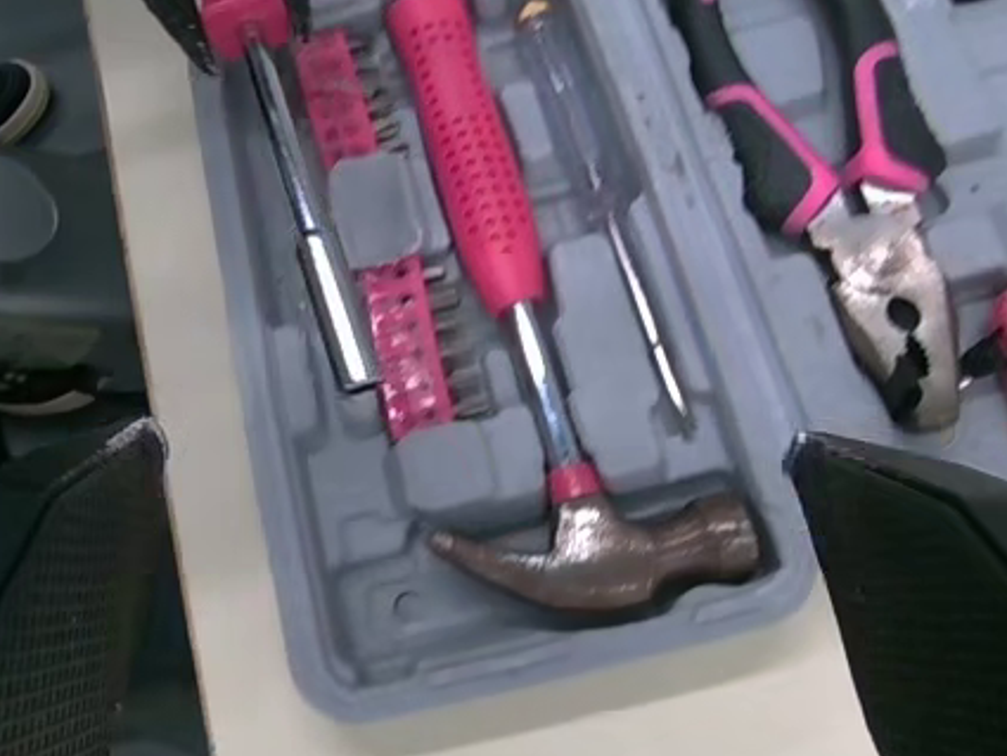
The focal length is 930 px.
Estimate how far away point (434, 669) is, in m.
0.201
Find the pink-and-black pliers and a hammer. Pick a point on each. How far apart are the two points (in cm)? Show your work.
Pink-and-black pliers: pixel (854, 212), depth ≈ 22.8 cm
Hammer: pixel (607, 562), depth ≈ 20.3 cm
Difference in the image plane ≈ 10.6 cm
Depth difference = 22.8 - 20.3 = 2.5 cm
Total distance = √(difference in the image plane² + depth difference²) = √(10.6² + 2.5²) = 10.9 cm
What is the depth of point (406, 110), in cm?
25.6
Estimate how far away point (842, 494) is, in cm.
9.2
